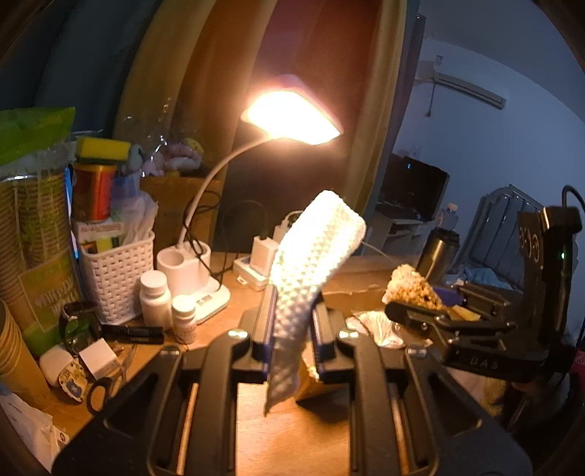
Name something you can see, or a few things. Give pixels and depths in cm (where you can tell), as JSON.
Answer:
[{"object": "tabletop", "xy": [293, 432]}, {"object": "desk lamp", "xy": [293, 114], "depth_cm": 15.1}]

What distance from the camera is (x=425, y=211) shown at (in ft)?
5.354

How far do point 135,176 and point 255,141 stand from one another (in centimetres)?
15.4

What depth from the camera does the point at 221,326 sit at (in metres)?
0.290

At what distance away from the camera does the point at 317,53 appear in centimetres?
69.8

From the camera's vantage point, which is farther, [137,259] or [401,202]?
[401,202]

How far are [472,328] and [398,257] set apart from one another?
62.3 cm

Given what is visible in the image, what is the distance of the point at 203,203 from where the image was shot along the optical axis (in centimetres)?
33.8

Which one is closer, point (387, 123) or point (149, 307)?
point (149, 307)

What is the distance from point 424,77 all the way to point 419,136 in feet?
2.237

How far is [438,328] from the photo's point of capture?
12.1 centimetres

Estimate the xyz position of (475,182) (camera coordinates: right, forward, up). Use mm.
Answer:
(1742, 1530, 512)

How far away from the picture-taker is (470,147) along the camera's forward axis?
1487 millimetres

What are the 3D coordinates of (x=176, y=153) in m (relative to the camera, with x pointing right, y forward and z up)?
(-0.197, 0.329, 0.141)

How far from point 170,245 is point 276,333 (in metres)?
0.331

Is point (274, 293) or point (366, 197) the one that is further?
point (366, 197)

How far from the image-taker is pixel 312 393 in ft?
0.654

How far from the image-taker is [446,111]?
154.4cm
